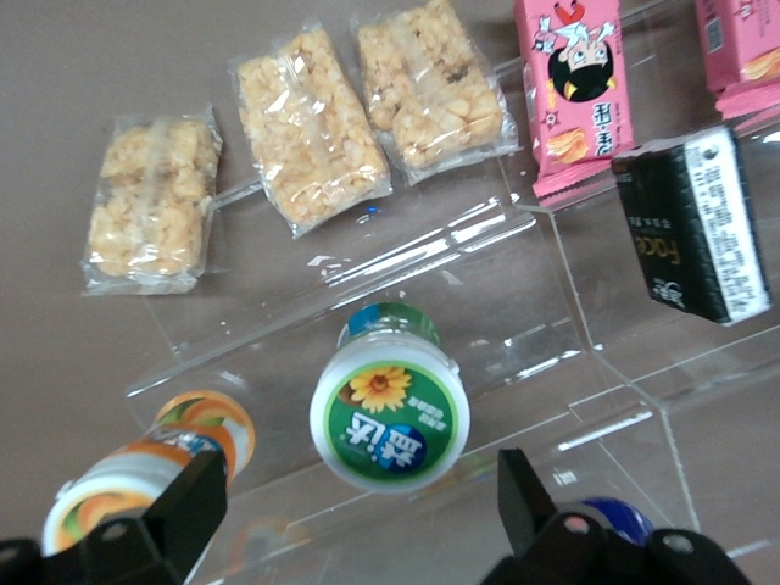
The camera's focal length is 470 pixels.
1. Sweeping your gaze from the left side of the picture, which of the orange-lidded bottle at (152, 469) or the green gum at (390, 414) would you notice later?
the green gum
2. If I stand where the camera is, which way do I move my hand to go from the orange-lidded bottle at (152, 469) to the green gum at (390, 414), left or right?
right
